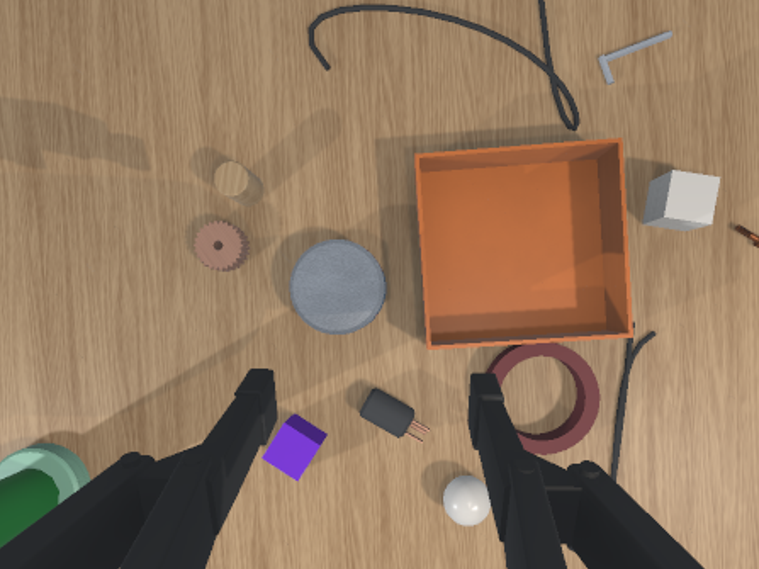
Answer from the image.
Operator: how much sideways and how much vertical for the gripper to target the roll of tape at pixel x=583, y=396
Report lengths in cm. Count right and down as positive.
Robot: 17.3, 14.0
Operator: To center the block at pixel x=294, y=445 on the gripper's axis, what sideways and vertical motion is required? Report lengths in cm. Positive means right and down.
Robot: -8.5, 17.7
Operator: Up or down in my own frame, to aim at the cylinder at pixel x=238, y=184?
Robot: up
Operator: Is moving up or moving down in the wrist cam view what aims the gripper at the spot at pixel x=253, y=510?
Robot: down
